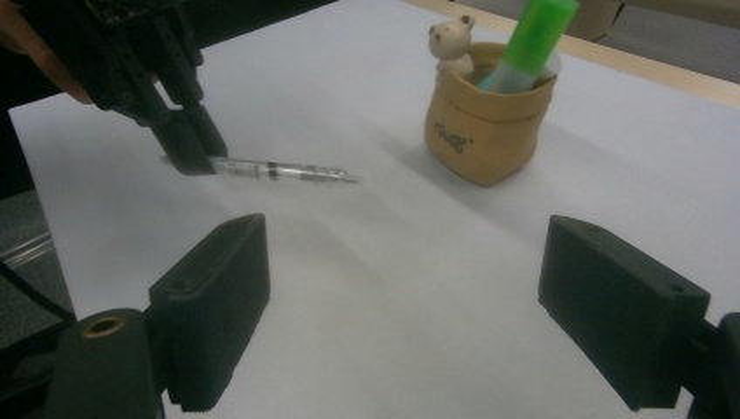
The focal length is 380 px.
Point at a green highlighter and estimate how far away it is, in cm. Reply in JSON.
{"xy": [496, 82], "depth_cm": 23.5}
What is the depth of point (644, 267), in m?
0.07
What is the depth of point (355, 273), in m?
0.24
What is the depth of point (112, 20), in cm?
18.6
